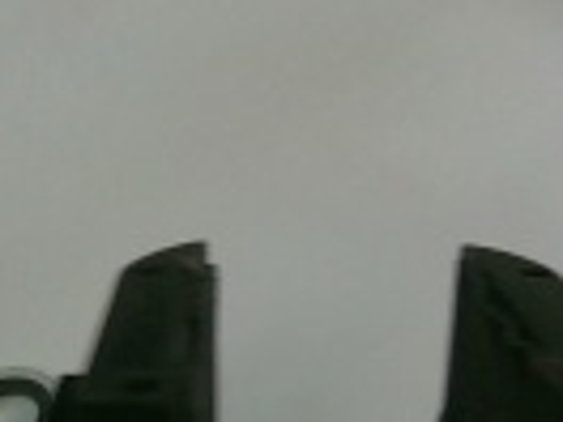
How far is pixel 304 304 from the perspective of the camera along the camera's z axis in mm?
224

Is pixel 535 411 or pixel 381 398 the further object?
pixel 381 398

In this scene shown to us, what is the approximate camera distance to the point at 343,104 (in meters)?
0.273

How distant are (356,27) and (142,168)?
0.087 m

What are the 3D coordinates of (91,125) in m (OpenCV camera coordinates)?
(-0.054, -0.024, 0.265)

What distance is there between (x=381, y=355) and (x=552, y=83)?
112 mm

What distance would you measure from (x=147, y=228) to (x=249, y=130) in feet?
0.148

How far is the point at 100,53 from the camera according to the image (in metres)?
0.287

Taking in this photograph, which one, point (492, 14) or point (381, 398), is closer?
point (381, 398)

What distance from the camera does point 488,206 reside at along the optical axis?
0.247 m

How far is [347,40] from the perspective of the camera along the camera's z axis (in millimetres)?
293

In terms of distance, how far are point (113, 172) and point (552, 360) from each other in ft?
0.617

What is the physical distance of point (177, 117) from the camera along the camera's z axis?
268mm

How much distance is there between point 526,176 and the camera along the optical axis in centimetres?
25.5

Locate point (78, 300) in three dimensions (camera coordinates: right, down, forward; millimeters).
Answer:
(-49, 22, 223)

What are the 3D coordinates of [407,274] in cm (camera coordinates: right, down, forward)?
(3.1, 1.6, 23.1)

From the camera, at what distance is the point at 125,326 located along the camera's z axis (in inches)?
3.50

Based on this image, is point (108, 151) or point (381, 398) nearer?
point (381, 398)

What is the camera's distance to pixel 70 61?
0.934ft

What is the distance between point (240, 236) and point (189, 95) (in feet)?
0.185

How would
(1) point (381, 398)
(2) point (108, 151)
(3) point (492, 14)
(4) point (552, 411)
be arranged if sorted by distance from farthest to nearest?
(3) point (492, 14) > (2) point (108, 151) > (1) point (381, 398) > (4) point (552, 411)

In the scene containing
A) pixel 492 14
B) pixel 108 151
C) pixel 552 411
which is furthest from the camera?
pixel 492 14

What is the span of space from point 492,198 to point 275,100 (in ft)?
0.227
